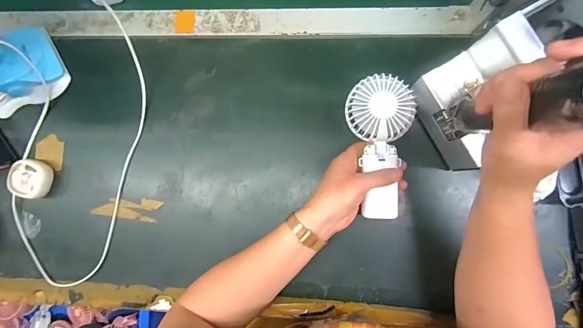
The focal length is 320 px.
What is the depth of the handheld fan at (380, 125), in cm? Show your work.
Edges: (380, 73), (380, 219)
Real size ≈ 18.7 cm
Size in pixels = 219 - 73 = 146 px
Depth = focal length · real size / size in pixels = 320 · 18.7 / 146 = 41.0 cm
